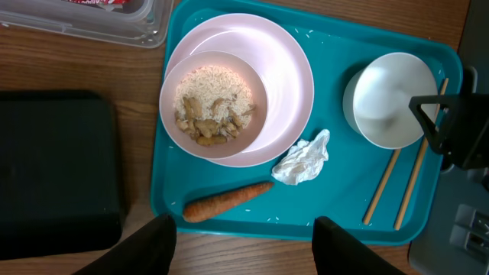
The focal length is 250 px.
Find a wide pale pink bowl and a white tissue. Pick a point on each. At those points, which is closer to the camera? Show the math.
Wide pale pink bowl: at (211, 57), depth ≈ 28.2 cm
White tissue: at (299, 167), depth ≈ 33.0 cm
Comparison: 28.2 < 33.0
Answer: wide pale pink bowl
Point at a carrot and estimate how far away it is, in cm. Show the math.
Position in the image: (204, 208)
Edge pixels: (183, 215), (265, 192)
Size in pixels = √((265 - 183)² + (215 - 192)²) = 85 px
True size ≈ 11.1 cm
Distance from the camera = focal length × true size / size in pixels = 250 × 11.1 / 85 = 32.6 cm
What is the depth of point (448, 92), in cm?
36.4
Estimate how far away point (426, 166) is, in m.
0.381
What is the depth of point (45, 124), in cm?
29.4
